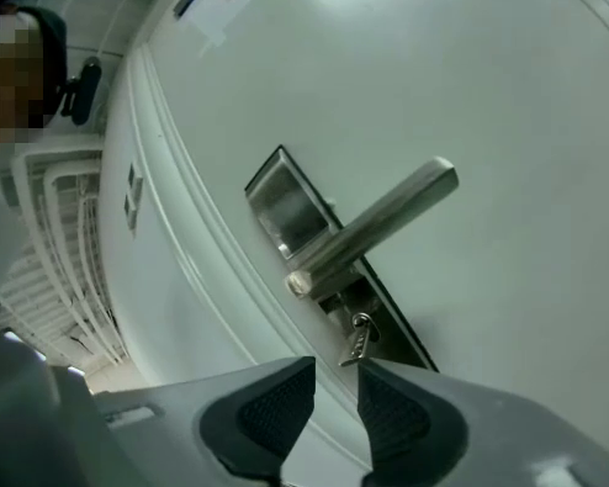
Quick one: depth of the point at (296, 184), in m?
About 0.179 metres.

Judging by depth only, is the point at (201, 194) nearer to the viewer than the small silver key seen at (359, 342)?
no

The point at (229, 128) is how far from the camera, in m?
Approximately 0.220 metres.

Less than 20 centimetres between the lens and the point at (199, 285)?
no

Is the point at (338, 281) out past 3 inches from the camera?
yes

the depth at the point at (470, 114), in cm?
Approximately 9.7 centimetres.

